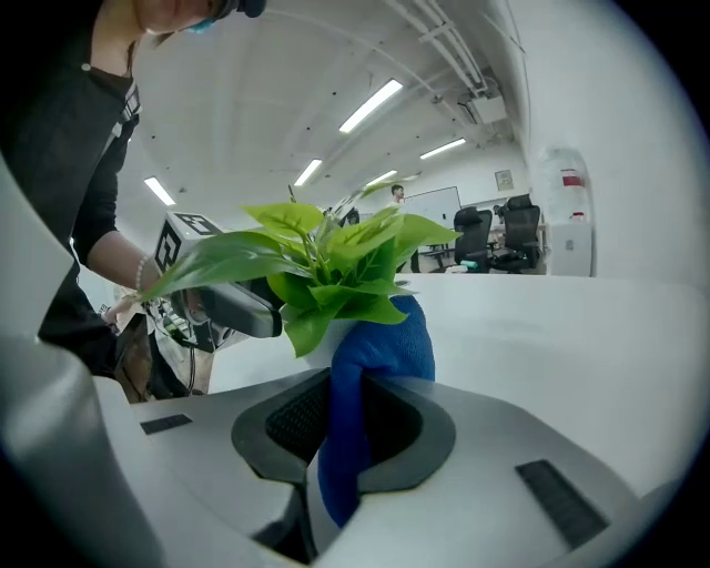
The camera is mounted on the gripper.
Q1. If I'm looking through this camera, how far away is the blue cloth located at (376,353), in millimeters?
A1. It's 87 millimeters away.

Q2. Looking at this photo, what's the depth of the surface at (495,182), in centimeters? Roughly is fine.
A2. Close to 344 centimeters.

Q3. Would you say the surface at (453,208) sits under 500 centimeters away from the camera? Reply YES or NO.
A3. YES.

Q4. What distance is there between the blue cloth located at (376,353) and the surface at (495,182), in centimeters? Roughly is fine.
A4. roughly 591 centimeters

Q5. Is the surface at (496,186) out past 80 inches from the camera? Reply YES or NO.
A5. YES.

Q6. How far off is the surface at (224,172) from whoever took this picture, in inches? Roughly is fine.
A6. It's roughly 121 inches from the lens.

